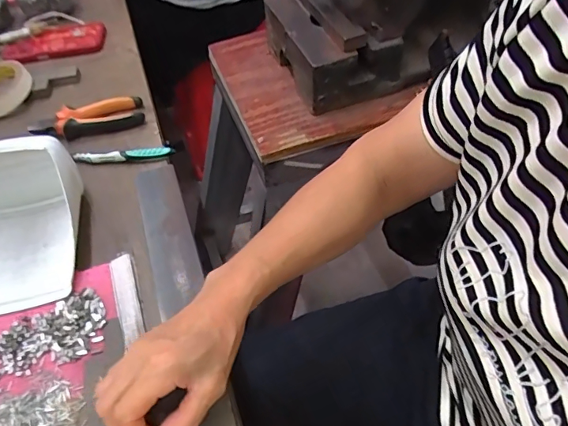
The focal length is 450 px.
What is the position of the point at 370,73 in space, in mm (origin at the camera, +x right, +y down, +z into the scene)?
(114, -187, 622)

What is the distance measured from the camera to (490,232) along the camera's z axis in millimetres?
307

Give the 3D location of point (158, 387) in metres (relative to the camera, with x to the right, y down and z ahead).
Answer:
(-0.087, 0.120, 0.301)

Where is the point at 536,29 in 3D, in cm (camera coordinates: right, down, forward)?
(13.9, -10.1, 26.6)

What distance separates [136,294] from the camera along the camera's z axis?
0.420 metres

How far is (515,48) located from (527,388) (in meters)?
0.201

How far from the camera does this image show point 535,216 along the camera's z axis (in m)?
0.278

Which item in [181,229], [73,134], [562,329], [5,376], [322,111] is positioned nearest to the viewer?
[562,329]

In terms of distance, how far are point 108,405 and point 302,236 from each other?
0.201m

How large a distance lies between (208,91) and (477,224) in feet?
3.599

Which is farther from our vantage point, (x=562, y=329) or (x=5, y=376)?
(x=5, y=376)

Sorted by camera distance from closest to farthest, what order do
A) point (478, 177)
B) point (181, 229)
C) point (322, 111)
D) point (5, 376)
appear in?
point (478, 177) < point (5, 376) < point (181, 229) < point (322, 111)

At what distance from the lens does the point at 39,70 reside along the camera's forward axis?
677 millimetres

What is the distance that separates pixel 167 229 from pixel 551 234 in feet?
1.127

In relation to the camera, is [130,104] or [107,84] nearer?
[130,104]

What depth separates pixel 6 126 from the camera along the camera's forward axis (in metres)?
0.641

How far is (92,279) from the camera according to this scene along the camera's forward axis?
0.432m

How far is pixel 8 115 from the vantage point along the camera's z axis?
0.636 meters

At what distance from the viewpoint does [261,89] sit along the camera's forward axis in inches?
27.25

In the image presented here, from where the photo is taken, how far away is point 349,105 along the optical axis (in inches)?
25.62

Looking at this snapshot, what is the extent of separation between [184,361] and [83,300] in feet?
0.536

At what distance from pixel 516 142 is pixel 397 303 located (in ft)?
0.994

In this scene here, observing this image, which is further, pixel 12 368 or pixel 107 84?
pixel 107 84
